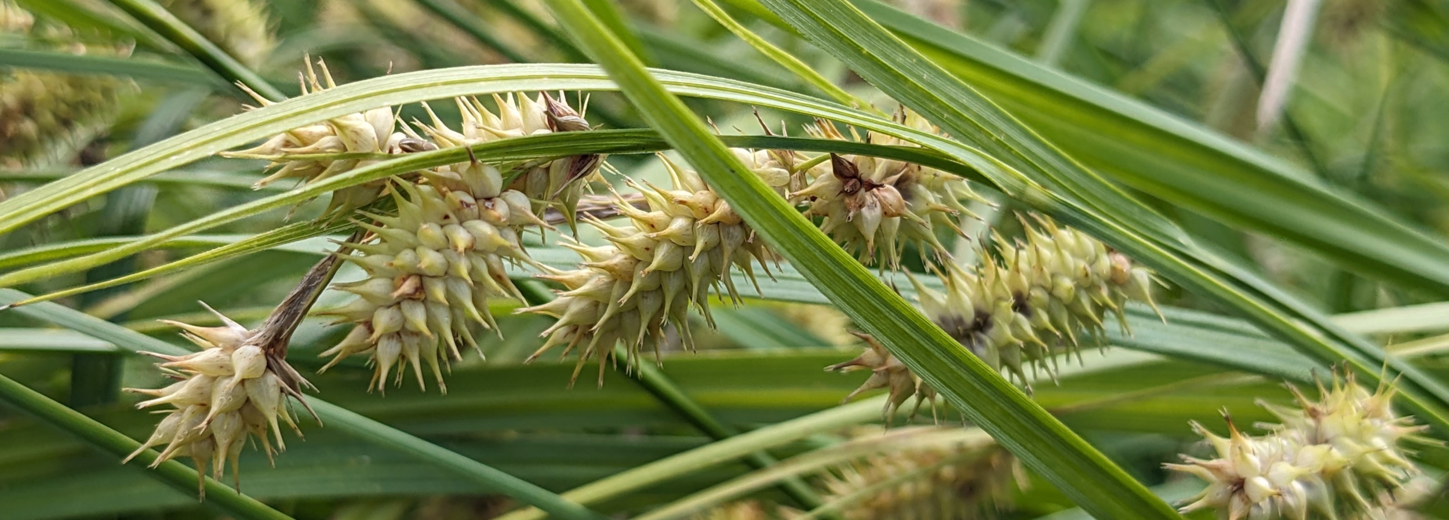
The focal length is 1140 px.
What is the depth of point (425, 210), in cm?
8.0
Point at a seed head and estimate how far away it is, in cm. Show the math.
Location: (650, 269)
Edges: (531, 356), (783, 180)
Size in pixels = √((783 - 531)² + (356 - 180)²) = 307 px
Physical size ≈ 2.3 cm
Depth = focal length × physical size / size in pixels = 1140 × 2.3 / 307 = 8.5 cm
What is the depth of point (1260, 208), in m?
0.135
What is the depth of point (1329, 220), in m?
0.133
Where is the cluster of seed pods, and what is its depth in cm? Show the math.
Location: (452, 242)
Edges: (371, 387), (551, 97)
Size in pixels = √((551 - 371)² + (387 - 97)²) = 341 px
Physical size ≈ 2.4 cm
Depth = focal length × physical size / size in pixels = 1140 × 2.4 / 341 = 8.0 cm
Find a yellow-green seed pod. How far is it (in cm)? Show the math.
Location: (1022, 304)
Edges: (827, 368), (1129, 261)
Size in pixels = √((1129 - 827)² + (368 - 261)²) = 320 px
Physical size ≈ 3.0 cm
Depth = focal length × physical size / size in pixels = 1140 × 3.0 / 320 = 10.7 cm
